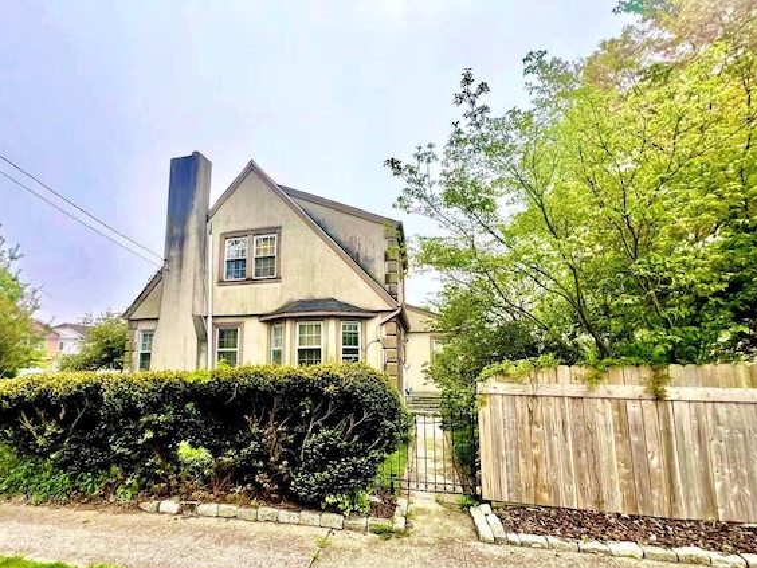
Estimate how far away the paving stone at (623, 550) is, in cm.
347.7
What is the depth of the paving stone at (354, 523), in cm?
405.1
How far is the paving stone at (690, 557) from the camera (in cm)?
333.2
